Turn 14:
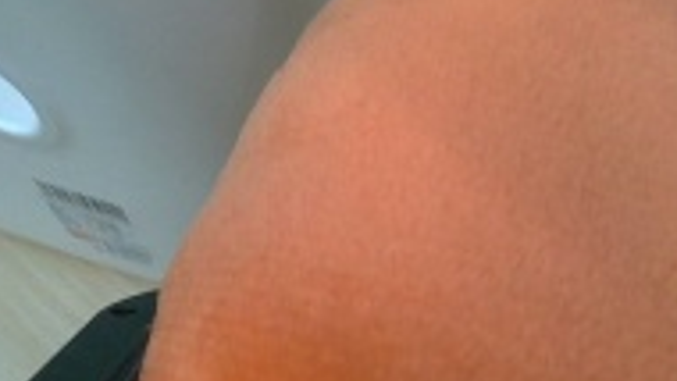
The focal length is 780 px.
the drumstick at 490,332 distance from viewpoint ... 2.3 inches
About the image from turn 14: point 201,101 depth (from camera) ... 6.2 inches
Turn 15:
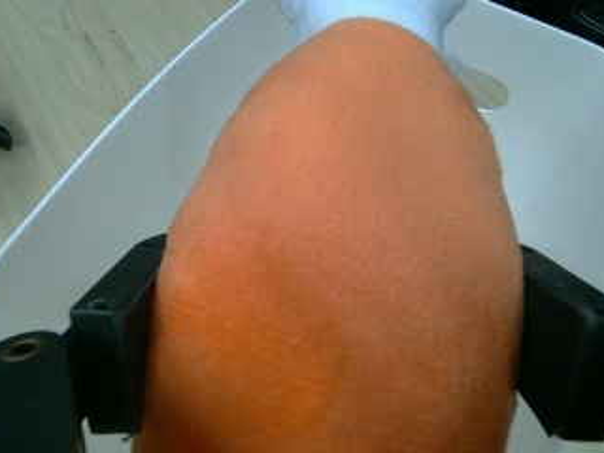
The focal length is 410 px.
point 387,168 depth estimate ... 2.5 inches
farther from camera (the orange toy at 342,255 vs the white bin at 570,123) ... the white bin
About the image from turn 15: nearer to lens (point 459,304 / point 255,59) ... point 459,304
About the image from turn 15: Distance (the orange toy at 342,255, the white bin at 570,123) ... 9.5 inches
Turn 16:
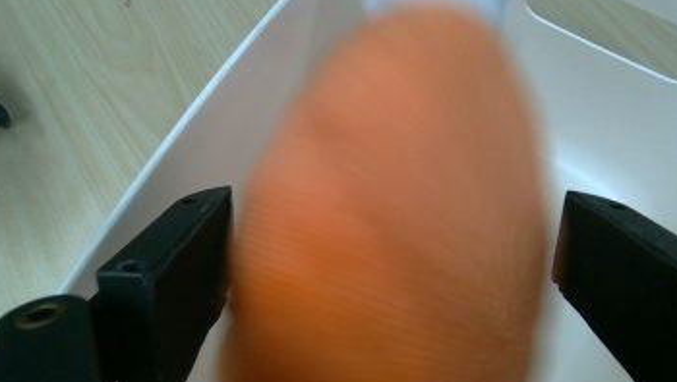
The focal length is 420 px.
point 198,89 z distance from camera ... 10.8 inches
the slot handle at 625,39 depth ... 11.5 inches
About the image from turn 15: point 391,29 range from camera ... 3.0 inches
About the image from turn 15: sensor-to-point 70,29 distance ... 15.5 inches
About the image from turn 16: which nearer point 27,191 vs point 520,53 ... point 520,53
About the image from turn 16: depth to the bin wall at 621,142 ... 8.8 inches
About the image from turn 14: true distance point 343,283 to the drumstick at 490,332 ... 0.5 inches
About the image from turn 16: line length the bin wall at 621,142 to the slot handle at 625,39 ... 4.7 inches
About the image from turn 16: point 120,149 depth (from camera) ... 10.3 inches
